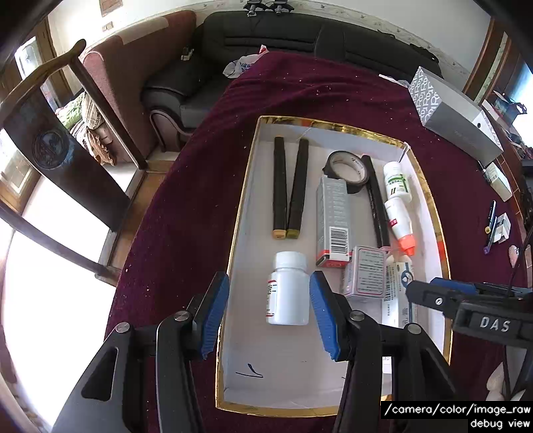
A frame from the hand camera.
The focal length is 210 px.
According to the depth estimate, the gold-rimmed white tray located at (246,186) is 19.5 cm from the camera.
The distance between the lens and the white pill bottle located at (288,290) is 15.2 cm.
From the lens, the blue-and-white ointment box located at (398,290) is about 16.6 cm away.
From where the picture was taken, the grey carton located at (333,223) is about 18.5 cm away.
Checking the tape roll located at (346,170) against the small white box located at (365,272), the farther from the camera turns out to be the tape roll.
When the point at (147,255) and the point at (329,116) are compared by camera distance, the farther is the point at (329,116).
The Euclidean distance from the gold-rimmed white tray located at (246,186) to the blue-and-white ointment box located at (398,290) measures 18.4 cm.
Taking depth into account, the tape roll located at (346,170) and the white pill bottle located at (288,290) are 17.6 cm apart.
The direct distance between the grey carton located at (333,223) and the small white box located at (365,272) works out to 5.4 cm.
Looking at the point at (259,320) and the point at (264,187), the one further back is the point at (264,187).
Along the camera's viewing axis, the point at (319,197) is 21.3 cm out.
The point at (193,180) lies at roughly 22.3 cm from the camera.
